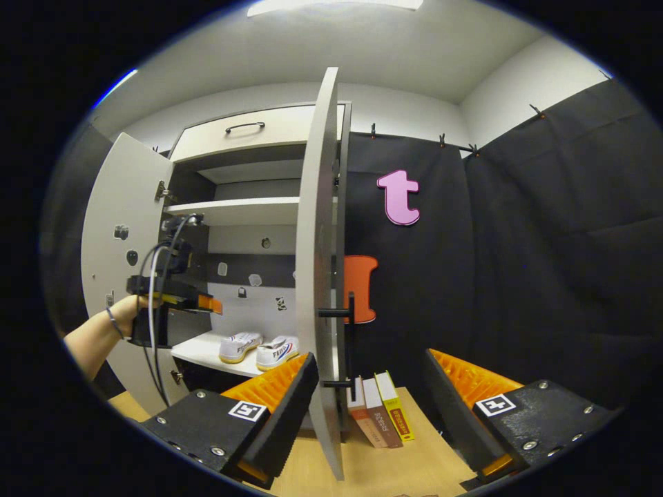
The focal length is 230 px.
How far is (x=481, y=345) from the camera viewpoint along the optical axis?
0.715 meters

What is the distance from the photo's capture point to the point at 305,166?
0.187m

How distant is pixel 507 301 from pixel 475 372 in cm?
83.2

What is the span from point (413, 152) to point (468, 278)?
71.2 centimetres

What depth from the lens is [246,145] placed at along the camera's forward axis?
0.478 meters

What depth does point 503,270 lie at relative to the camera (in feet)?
2.246

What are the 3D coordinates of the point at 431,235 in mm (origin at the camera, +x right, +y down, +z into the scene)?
(416, -66, 843)

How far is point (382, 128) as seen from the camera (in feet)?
4.435

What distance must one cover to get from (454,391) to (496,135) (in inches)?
67.62

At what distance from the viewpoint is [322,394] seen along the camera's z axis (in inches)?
7.07

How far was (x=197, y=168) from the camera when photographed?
571mm

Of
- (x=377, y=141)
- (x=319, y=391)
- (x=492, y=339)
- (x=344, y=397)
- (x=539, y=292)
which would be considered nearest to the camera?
(x=319, y=391)

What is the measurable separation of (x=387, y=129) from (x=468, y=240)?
1109 millimetres

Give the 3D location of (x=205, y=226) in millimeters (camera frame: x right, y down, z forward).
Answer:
(-491, -99, 744)

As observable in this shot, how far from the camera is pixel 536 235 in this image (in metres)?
0.519

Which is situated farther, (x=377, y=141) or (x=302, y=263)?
(x=377, y=141)

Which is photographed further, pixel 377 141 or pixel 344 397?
pixel 377 141

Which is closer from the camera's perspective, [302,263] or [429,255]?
[302,263]

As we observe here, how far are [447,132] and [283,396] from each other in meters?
1.949

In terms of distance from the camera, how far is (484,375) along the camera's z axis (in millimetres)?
78

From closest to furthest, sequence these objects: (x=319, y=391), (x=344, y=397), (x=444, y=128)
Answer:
1. (x=319, y=391)
2. (x=344, y=397)
3. (x=444, y=128)

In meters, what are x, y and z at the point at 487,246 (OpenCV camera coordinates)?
(0.693, -0.013, 0.799)

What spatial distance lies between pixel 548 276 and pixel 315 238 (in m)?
0.778
